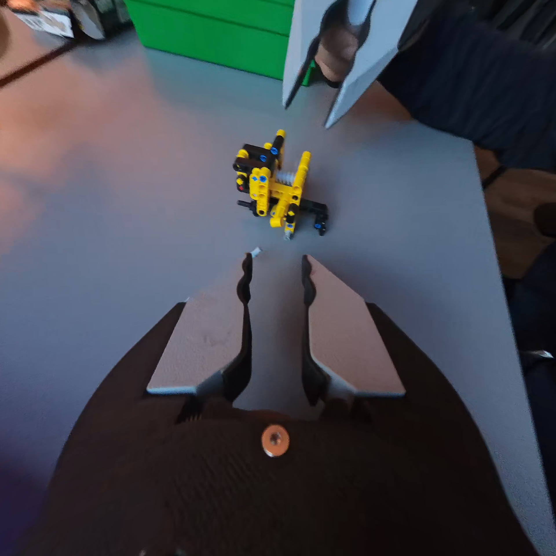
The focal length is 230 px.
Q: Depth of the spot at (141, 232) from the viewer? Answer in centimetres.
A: 20.3
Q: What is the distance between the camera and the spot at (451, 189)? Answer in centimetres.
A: 26.6
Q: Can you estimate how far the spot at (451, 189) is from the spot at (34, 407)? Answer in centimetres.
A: 40.8
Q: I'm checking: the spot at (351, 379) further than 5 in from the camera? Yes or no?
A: no
